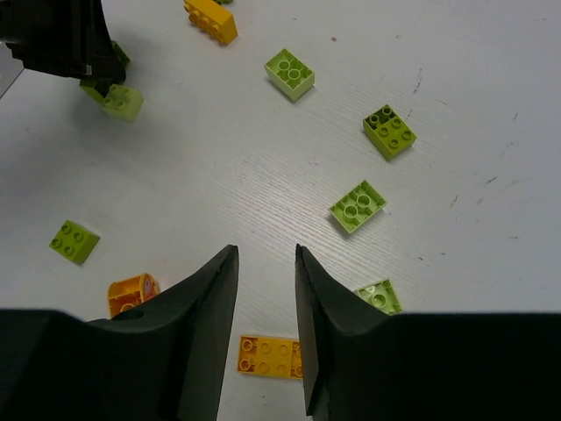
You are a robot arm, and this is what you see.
Viewed from the camera, which direction does the lime green lego at pixel (74, 241) move if it trades places with the orange-yellow lego at pixel (273, 357): left or right? Format: JSON
Answer: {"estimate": "right"}
A bar sliding in from the left side of the image would reach which one last, the orange-yellow lego at pixel (273, 357) or the lime green lego at pixel (74, 241)? Format: JSON
Answer: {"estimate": "the orange-yellow lego"}
